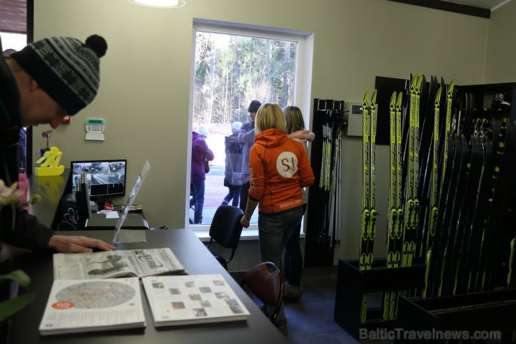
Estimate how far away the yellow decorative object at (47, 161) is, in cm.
318.2
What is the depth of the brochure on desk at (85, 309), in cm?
100.9
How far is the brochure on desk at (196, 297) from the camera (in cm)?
110.3
